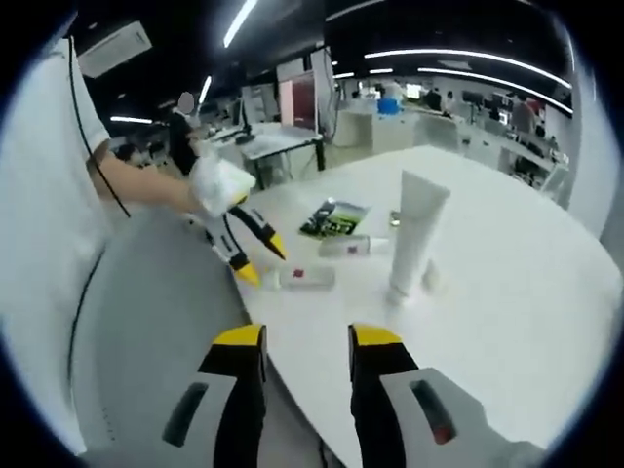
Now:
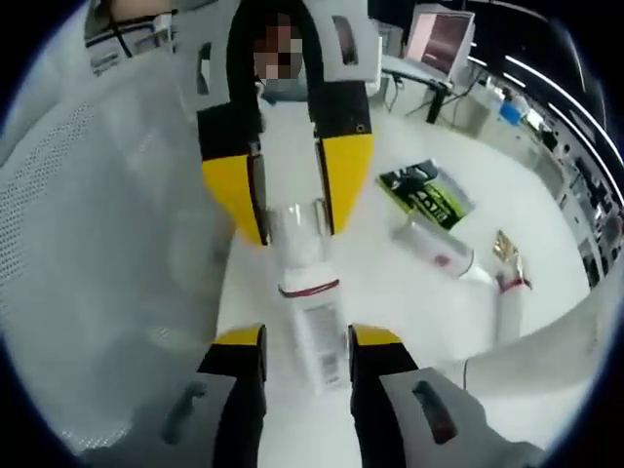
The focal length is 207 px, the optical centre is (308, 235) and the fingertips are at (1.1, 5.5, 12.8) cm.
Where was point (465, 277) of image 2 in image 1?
[372, 248]
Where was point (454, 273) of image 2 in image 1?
[363, 251]
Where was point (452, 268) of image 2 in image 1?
[361, 249]
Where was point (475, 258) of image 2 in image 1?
[372, 237]
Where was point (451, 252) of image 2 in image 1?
[357, 241]
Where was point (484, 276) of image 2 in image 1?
[385, 241]
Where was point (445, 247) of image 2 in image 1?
[351, 242]
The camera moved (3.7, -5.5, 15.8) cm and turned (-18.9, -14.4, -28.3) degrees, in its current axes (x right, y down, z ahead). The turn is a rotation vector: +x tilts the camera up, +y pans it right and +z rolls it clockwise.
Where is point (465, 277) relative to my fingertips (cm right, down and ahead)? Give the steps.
In image 1: (372, 248)
Lens distortion: too large to triangulate
Depth by eye ≈ 17.1 cm
Right of the camera ≈ 16.8 cm
Down from the camera ≈ 4.4 cm
Offset = (right, down, depth) − fingertips = (16.8, 4.4, 17.1) − (1.1, 5.5, 12.8) = (15.7, -1.1, 4.3) cm
Would the fingertips close on that exact spot? no
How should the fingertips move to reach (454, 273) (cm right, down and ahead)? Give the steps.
In image 1: (363, 251)
Lens distortion: too large to triangulate
Depth by eye ≈ 17.5 cm
Right of the camera ≈ 15.4 cm
Down from the camera ≈ 4.0 cm
Offset = (right, down, depth) − fingertips = (15.4, 4.0, 17.5) − (1.1, 5.5, 12.8) = (14.3, -1.5, 4.7) cm
Would the fingertips close on that exact spot? no
